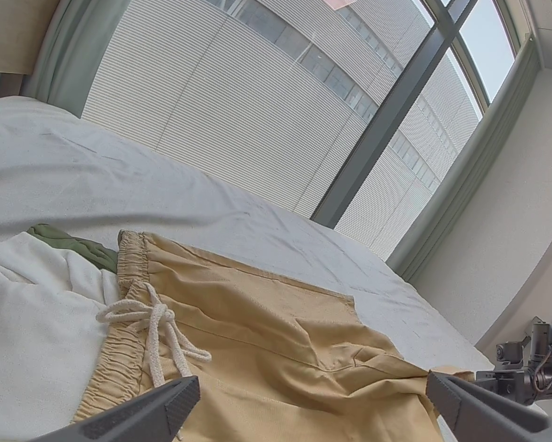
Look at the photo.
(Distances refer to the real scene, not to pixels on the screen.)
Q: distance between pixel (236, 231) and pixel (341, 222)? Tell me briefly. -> About 1080 mm.
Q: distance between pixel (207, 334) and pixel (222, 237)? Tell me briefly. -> About 313 mm.
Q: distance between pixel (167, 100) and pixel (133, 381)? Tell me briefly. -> About 1152 mm.
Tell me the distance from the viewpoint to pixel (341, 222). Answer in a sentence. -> It's roughly 1537 mm from the lens.
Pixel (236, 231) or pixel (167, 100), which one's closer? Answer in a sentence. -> I'd say pixel (236, 231).
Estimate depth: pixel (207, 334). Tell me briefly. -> 217 mm from the camera.
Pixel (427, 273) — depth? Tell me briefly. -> About 1781 mm from the camera.
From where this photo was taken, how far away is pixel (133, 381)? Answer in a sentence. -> That's 124 mm.
